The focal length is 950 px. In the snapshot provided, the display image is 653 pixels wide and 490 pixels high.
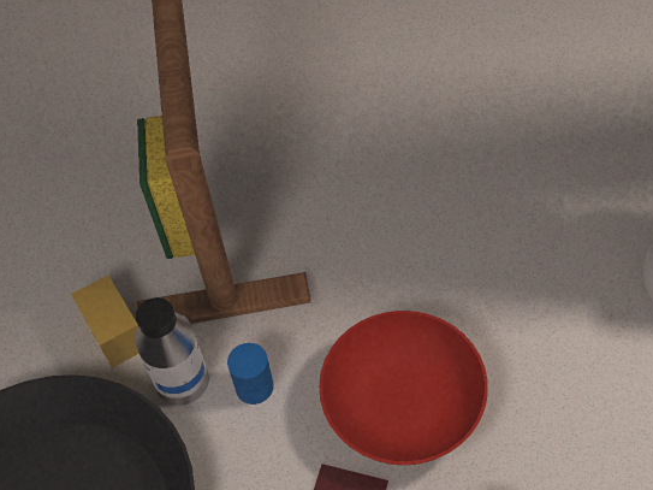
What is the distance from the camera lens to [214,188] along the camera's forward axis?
99.5 cm

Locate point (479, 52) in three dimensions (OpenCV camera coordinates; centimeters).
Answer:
(17.6, -22.2, 108.4)

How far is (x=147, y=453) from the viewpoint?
83.2 cm

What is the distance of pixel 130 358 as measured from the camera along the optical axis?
89.0 cm

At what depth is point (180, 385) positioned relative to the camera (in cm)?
83.0

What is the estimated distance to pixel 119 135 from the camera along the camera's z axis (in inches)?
41.06

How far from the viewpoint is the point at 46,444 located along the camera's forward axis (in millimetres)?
843

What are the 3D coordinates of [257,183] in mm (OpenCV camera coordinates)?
(-71, -64, 995)

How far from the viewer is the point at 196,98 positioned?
42.04 inches

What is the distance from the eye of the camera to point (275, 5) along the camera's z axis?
1.146 m

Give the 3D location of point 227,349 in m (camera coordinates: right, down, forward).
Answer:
(-0.090, 0.096, 0.888)

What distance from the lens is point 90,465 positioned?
0.830 metres
